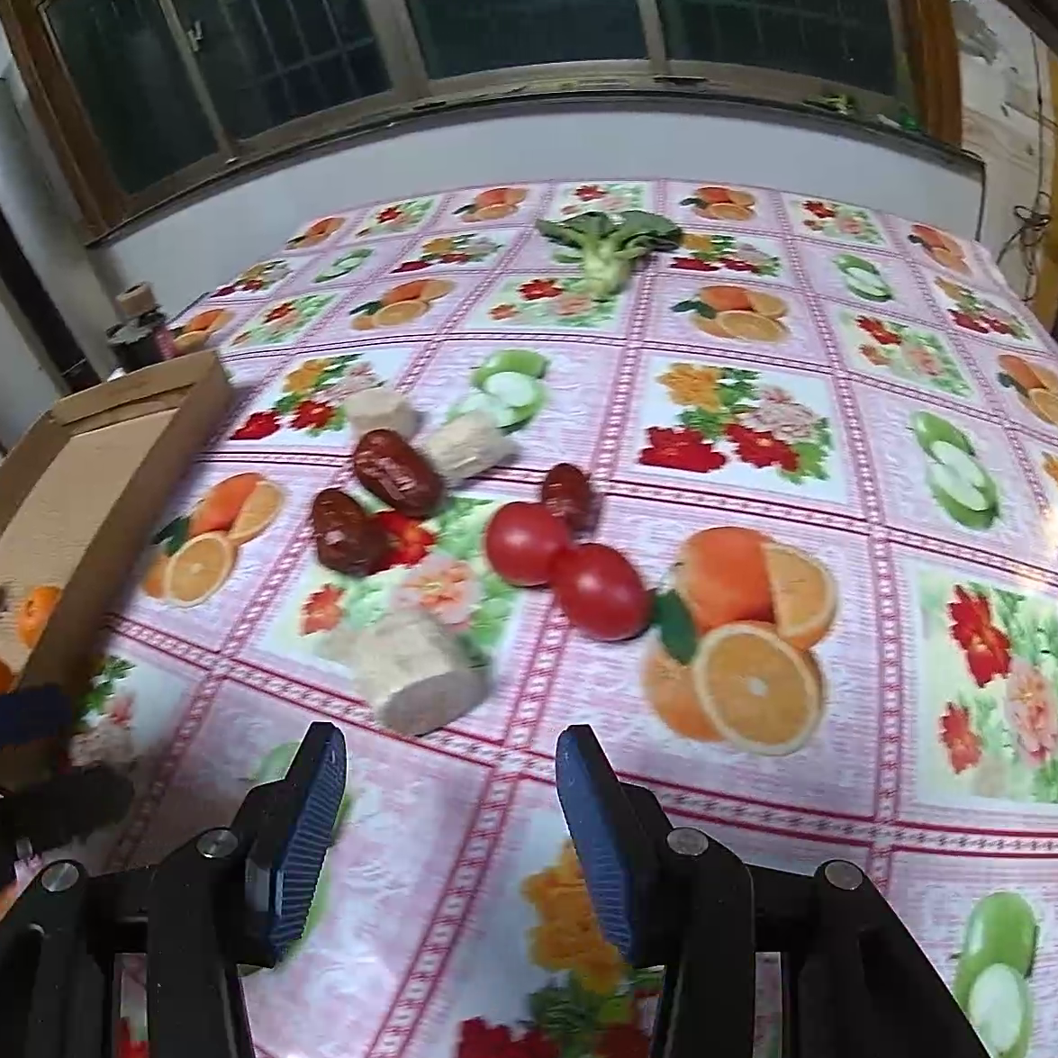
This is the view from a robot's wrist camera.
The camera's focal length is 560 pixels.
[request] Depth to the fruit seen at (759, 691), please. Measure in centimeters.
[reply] 15.6 cm
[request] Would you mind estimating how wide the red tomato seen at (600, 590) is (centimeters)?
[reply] 2.6 cm
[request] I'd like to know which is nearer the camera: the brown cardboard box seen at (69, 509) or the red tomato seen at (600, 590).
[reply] the red tomato
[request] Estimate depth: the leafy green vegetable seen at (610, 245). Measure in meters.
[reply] 0.333 m
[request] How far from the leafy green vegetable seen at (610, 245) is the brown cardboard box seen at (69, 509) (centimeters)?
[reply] 42.9 cm
